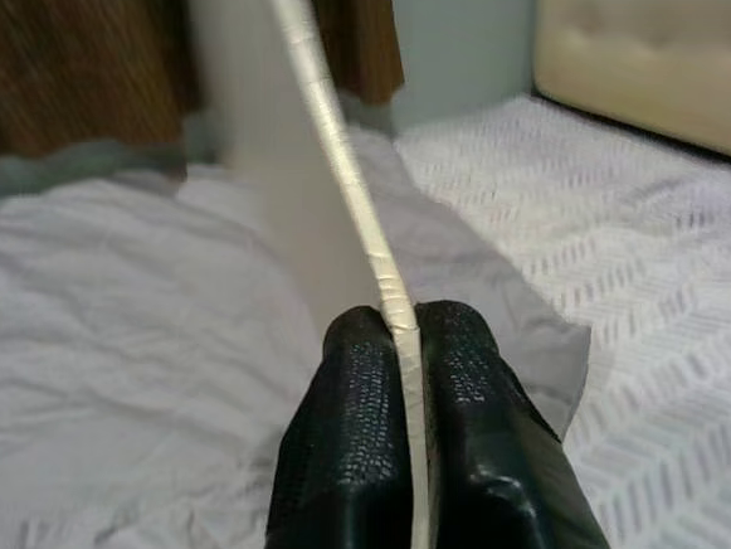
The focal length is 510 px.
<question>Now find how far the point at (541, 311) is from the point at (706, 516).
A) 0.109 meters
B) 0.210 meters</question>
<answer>B</answer>
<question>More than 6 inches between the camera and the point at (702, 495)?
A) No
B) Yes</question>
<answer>B</answer>
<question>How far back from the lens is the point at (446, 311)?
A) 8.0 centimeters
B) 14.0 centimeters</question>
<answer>A</answer>
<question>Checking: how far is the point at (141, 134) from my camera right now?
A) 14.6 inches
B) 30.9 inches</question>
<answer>B</answer>
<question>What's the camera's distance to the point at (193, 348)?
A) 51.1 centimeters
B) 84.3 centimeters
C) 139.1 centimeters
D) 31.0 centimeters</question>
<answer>A</answer>
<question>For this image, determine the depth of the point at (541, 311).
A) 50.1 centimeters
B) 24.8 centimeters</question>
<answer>A</answer>
